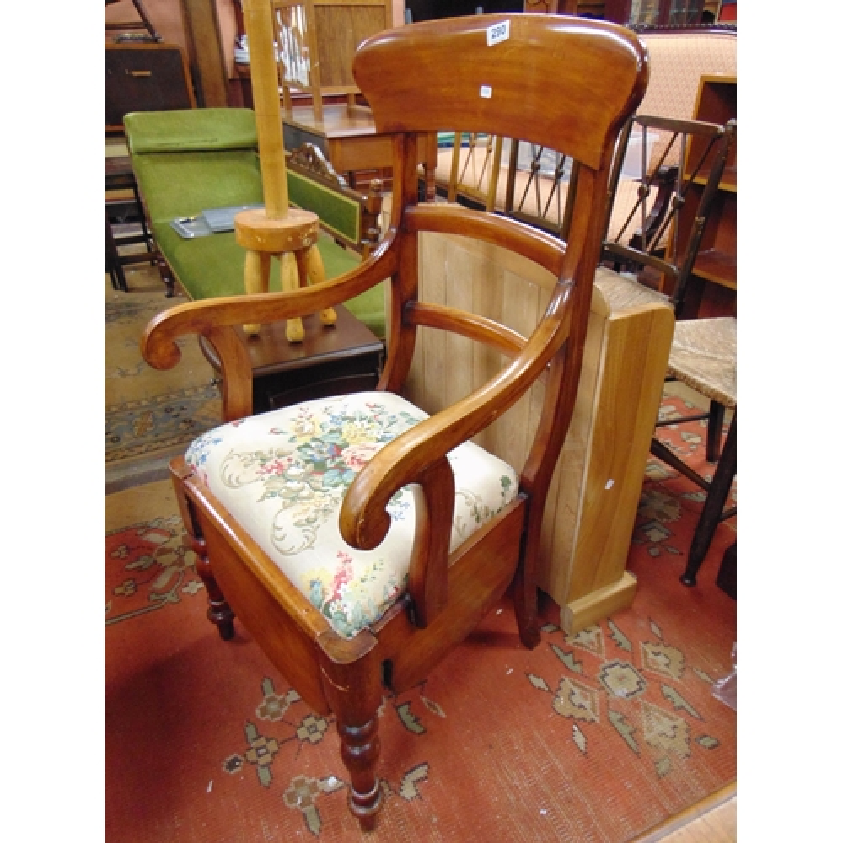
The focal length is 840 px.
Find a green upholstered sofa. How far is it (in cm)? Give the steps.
Position in the image: (233, 179)
Edges: (128, 145), (381, 290)
Span in pixels = √((381 - 128)² + (290 - 145)²) = 292 px
Real span ≈ 101.3 cm
Distance = focal length × real span / span in pixels = 840 × 101.3 / 292 = 291.4 cm
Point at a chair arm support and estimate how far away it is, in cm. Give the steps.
Position in the image: (444, 434)
Edges: (343, 528), (569, 316)
Span in pixels = √((569 - 343)² + (528 - 316)²) = 310 px
Real span ≈ 33.8 cm
Distance = focal length × real span / span in pixels = 840 × 33.8 / 310 = 91.6 cm
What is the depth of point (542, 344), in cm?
105.8
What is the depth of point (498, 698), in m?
1.389
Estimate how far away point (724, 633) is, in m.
1.512
